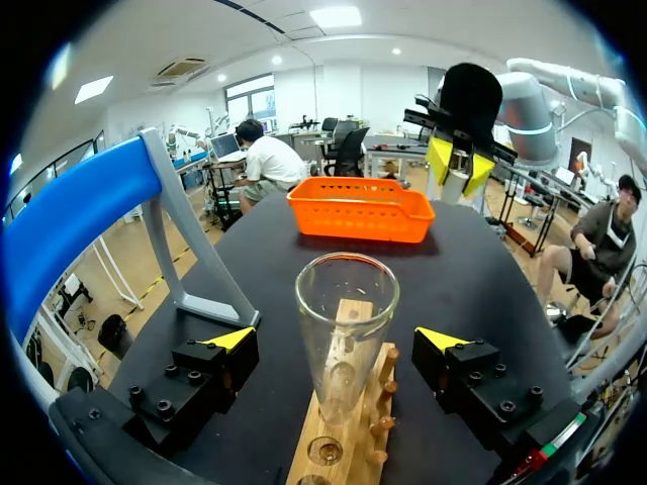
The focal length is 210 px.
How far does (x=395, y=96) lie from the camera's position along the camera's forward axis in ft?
12.446

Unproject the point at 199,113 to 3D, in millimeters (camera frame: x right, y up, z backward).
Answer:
(-3387, 3510, -3758)

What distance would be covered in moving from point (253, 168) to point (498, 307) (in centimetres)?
172.0

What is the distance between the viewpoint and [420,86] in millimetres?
3521

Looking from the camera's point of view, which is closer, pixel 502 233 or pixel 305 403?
pixel 305 403

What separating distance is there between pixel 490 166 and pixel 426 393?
0.814 ft

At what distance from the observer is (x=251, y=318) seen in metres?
0.263

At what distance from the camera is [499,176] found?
366.9cm

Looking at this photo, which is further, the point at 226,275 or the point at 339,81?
the point at 339,81

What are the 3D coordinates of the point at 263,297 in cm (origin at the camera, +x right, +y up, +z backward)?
(-10.9, -6.9, -31.4)

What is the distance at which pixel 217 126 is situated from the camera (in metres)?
2.500

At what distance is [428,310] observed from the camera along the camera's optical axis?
11.06 inches

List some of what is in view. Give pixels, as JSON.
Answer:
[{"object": "test tube", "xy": [344, 323]}]

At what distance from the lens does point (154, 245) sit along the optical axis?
0.684 feet

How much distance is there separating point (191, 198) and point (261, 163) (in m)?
2.669

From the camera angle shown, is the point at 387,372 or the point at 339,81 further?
the point at 339,81

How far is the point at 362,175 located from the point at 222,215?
5.219 ft

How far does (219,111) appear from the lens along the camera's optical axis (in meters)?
4.405
